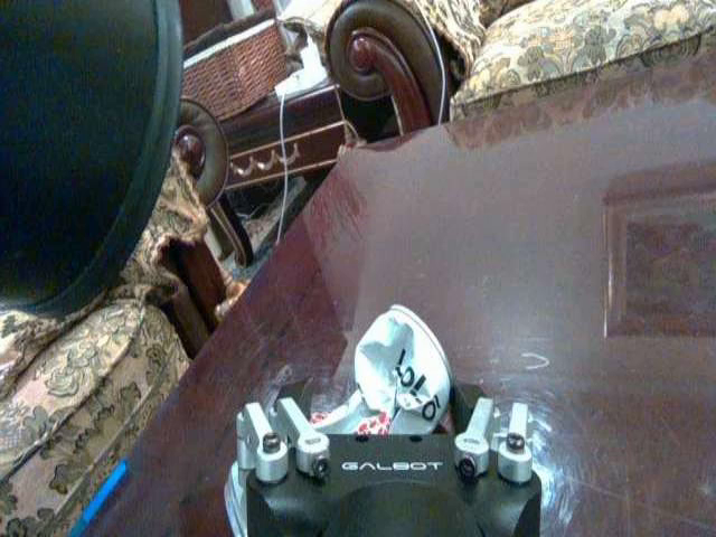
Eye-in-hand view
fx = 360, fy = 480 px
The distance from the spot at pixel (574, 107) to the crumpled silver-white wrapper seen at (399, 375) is 40.5 cm.
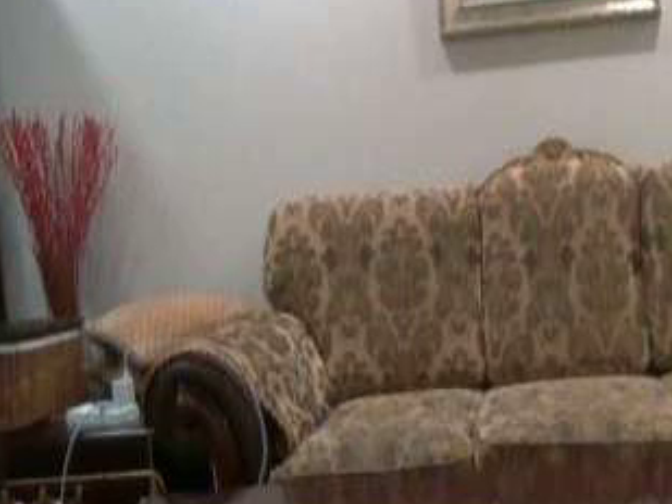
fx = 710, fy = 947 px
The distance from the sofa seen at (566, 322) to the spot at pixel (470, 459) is 67.6 cm.
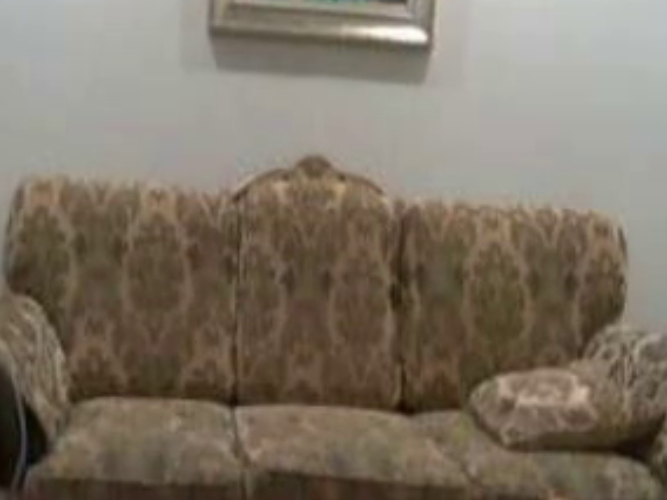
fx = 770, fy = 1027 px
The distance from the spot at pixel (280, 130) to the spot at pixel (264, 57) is 20.0 cm.
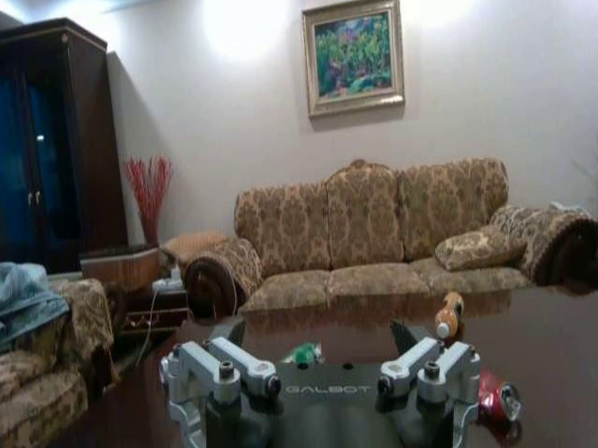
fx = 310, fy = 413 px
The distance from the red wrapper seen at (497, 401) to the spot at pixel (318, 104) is 226.5 cm.
